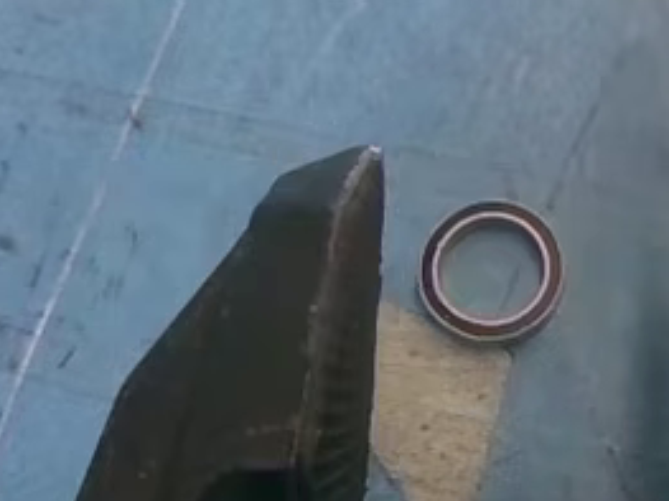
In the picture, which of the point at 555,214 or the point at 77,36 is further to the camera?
the point at 77,36

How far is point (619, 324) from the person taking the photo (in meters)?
0.13

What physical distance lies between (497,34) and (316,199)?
0.07 metres

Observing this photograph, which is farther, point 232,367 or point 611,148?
point 611,148

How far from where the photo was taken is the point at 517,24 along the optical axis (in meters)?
0.15

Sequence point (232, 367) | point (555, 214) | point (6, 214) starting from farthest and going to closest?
1. point (6, 214)
2. point (555, 214)
3. point (232, 367)

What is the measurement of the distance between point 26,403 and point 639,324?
8.7 cm

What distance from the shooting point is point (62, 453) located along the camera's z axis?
14.8 centimetres

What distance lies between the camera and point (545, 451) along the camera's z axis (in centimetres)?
13.2

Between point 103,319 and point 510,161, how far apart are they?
0.06 m

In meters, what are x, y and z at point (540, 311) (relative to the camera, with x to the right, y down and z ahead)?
(0.028, 0.008, 0.135)

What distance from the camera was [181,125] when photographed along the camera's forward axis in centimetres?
16.0

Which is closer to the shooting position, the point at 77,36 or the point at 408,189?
the point at 408,189

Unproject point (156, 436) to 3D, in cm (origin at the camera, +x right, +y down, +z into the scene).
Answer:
(-1.1, 1.2, 6.9)

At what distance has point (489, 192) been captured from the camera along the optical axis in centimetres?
14.4

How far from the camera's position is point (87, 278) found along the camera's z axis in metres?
0.16

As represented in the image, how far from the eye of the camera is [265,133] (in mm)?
156

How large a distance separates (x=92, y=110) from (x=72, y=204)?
0.02m

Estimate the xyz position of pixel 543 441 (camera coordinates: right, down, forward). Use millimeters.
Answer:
(27, 25, 132)

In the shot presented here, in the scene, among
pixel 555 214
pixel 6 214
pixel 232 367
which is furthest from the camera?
pixel 6 214

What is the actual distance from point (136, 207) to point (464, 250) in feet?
0.17

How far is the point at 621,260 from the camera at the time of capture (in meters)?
0.14
